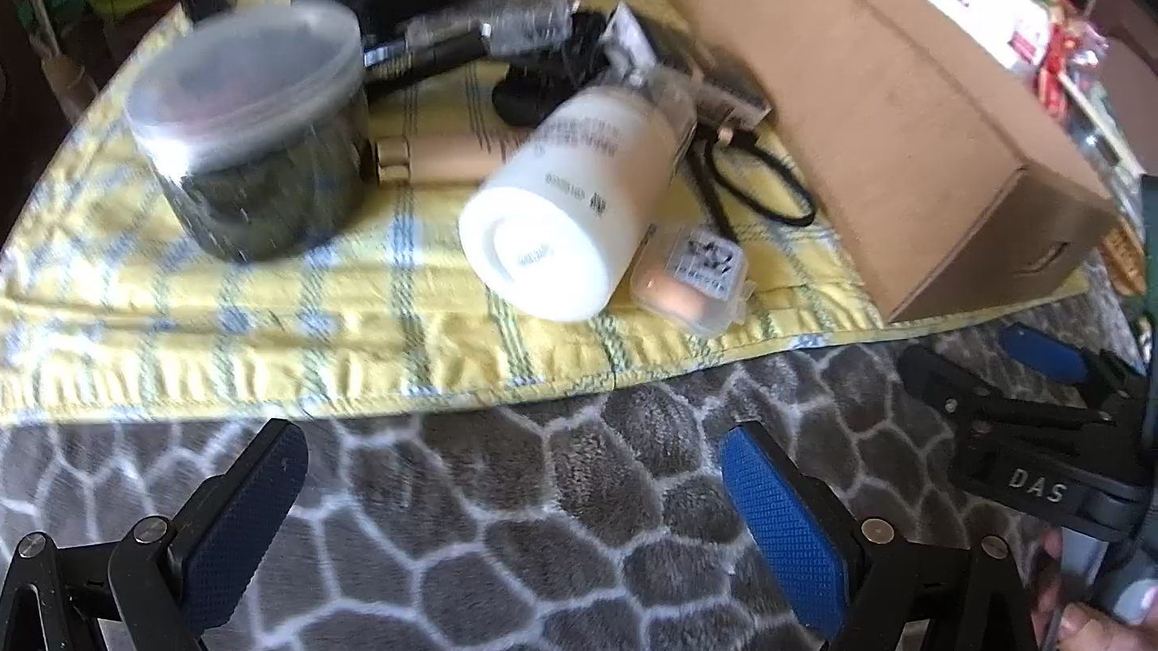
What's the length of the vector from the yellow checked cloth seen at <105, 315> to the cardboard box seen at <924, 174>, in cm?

Roughly 29.6 centimetres.

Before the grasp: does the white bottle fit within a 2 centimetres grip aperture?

No.

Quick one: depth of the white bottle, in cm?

Roughly 12.2 centimetres.

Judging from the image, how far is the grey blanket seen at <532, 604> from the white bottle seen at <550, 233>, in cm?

Roughly 9.3 centimetres.

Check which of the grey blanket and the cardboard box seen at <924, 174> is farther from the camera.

The cardboard box.

